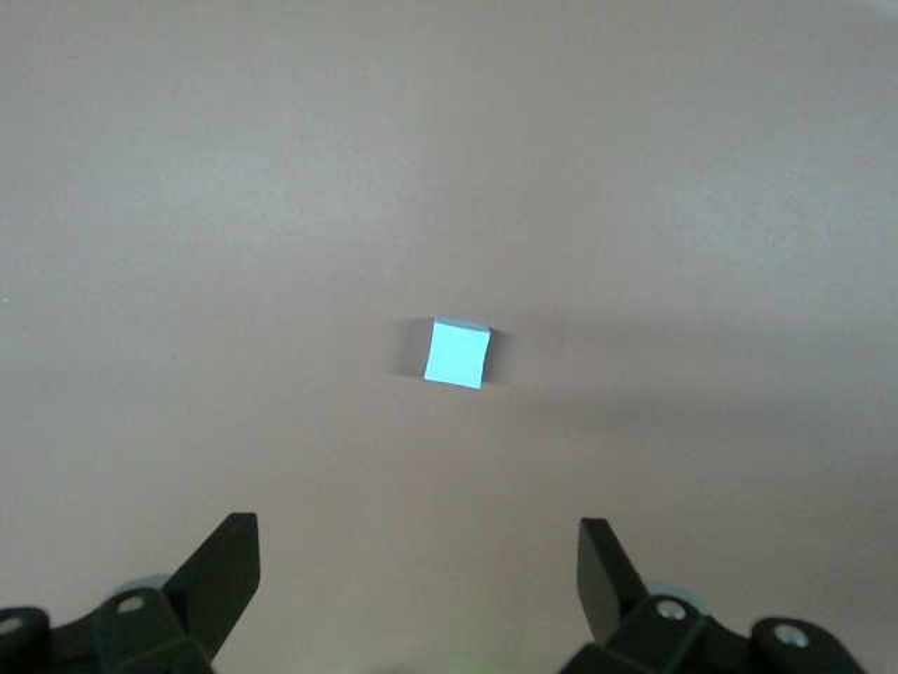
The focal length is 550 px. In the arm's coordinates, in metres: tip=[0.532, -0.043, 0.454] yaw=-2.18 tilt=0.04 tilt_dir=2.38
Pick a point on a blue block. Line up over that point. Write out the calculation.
Blue block: pixel (458, 353)
Where the gripper would land: (446, 354)
Offset right in the image ≈ 0.012 m
Offset up in the image ≈ 0.001 m
Image right, in the arm's axes = (cos(yaw), sin(yaw)) = (cos(-2.18), sin(-2.18)) = (-0.572, -0.820)
Image up, in the arm's axes = (-sin(yaw), cos(yaw)) = (0.820, -0.572)
Move = offset right · image right + offset up · image up = 0.012 · (-0.572, -0.820) + 0.001 · (0.820, -0.572) = (-0.006, -0.010) m
New position = tip + move = (0.532, -0.043) + (-0.006, -0.010) = (0.526, -0.053) m
Length of the move = √((-0.006)² + (-0.010)²) = 0.012 m
Lined up before moving (within 0.02 m)? 0.012 < 0.02, so yes
